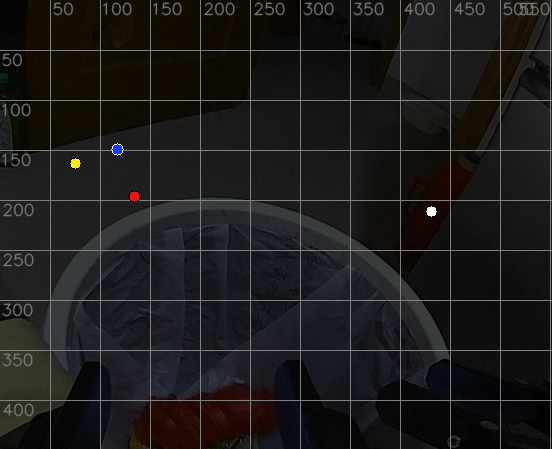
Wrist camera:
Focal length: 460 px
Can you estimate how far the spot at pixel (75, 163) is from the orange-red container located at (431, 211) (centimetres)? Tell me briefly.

Somewhere around 88.3 centimeters.

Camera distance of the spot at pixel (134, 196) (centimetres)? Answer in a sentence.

That's 104.8 centimeters.

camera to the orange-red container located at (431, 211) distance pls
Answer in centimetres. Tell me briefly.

Somewhere near 105.5 centimeters.

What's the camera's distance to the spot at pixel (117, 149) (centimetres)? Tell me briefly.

Roughly 117.4 centimeters from the viewpoint.

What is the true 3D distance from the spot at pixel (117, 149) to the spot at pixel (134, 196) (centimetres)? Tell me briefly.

About 20.8 centimeters.

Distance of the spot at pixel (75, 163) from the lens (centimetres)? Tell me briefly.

Roughly 107.3 centimeters from the viewpoint.

